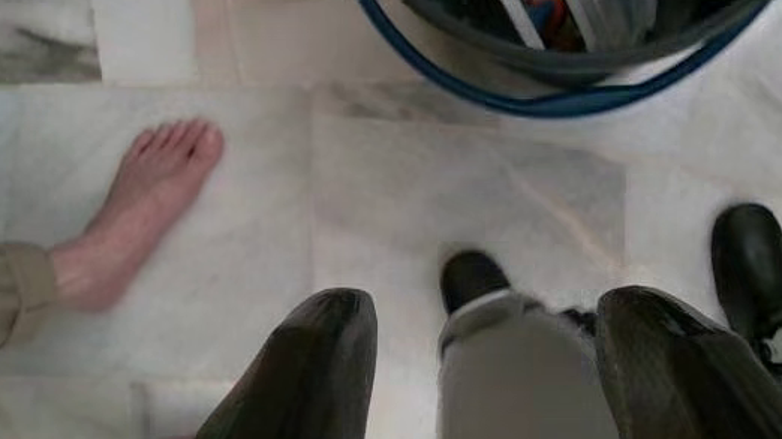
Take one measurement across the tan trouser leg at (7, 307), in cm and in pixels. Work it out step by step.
Physical size ≈ 8.9 cm
Edges: (7, 244), (7, 343)
Apparent size = 343 - 244 = 99 px
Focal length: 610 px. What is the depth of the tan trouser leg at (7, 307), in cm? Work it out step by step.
Depth = focal length · physical size / apparent size = 610 · 8.9 / 99 = 54.8 cm
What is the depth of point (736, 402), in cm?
6.5
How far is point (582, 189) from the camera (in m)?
0.64
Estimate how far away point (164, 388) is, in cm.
67.8
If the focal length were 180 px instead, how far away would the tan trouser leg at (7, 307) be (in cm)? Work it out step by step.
Depth = focal length · physical size / apparent size = 180 · 8.9 / 99 = 16.2 cm
